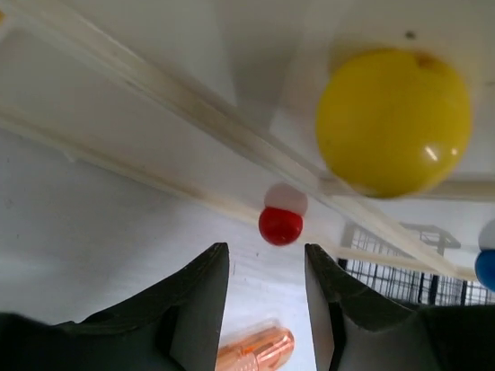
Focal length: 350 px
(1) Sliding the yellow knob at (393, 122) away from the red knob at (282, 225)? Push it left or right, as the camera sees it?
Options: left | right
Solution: right
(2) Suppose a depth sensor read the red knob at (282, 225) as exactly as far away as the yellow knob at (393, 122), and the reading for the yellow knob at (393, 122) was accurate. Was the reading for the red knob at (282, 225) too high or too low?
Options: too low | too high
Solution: too low
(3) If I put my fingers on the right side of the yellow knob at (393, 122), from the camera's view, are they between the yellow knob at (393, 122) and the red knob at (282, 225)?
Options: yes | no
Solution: no
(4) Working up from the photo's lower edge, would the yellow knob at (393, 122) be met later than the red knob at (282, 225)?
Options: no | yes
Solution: yes
